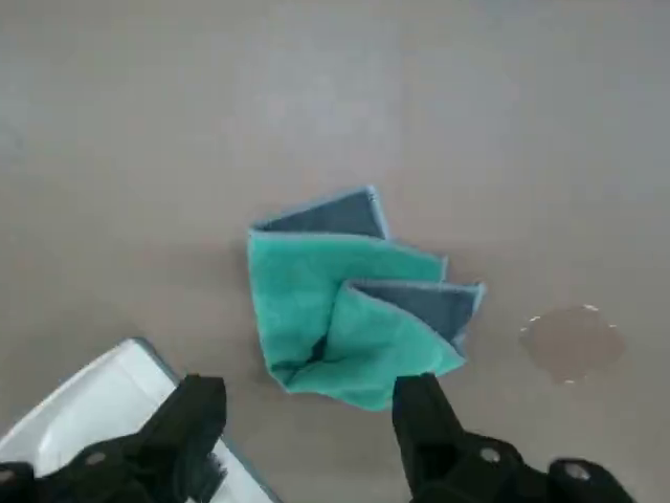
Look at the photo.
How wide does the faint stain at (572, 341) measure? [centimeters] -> roughly 6.1 cm
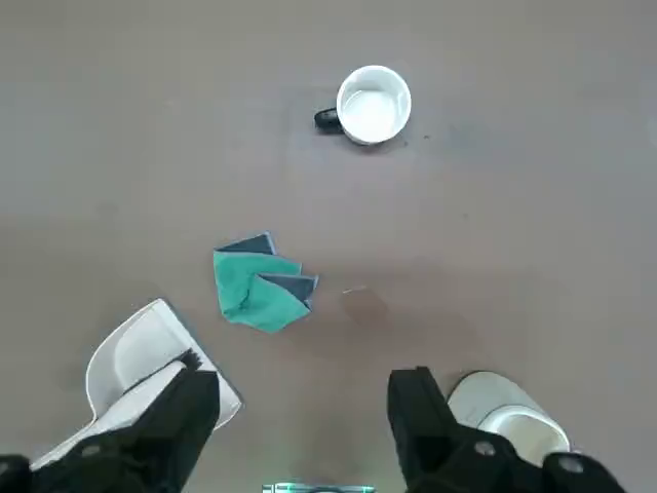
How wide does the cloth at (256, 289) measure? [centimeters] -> roughly 13.9 cm
